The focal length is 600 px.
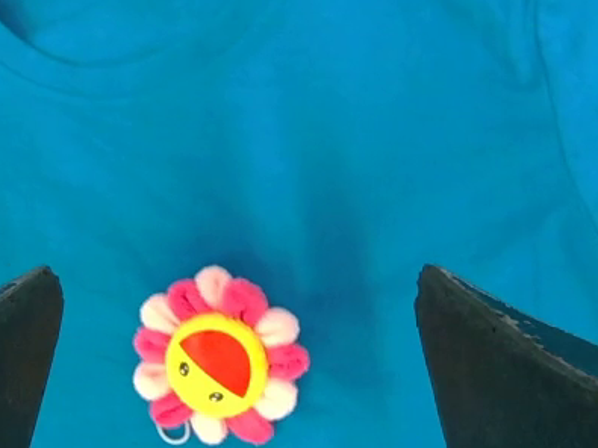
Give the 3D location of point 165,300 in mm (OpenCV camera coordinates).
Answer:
(-52, 30, 229)

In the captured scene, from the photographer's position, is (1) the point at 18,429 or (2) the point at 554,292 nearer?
(1) the point at 18,429

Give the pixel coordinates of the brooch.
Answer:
(217, 356)

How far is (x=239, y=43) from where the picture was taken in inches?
10.06

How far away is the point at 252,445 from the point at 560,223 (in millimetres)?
148

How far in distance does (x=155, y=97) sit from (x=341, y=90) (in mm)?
82

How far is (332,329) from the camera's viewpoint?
0.240 metres

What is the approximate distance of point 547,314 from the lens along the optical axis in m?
0.235

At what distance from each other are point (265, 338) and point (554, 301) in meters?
0.111

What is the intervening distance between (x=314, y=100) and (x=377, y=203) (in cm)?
5.1

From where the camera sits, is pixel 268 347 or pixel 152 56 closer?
pixel 268 347

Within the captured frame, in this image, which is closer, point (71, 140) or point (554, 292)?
point (554, 292)

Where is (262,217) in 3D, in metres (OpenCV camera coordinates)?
(-0.015, -0.003, 0.248)

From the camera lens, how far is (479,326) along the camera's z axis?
4.46 inches

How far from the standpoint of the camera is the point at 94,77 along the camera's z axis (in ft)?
0.850

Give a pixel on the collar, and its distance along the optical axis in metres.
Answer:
(109,12), 0.263 metres

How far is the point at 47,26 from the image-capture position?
0.264 meters

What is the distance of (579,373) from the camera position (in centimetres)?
8.9

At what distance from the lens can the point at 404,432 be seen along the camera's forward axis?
9.19 inches
